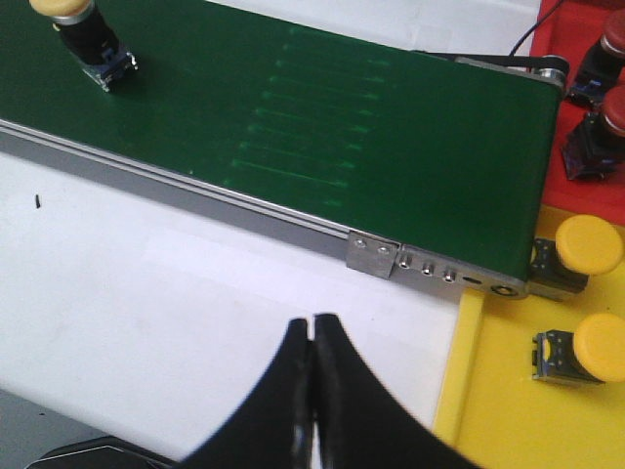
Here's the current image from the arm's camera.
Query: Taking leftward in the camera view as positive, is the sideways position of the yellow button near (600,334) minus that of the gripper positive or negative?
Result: negative
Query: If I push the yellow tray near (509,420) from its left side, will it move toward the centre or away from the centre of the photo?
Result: away from the centre
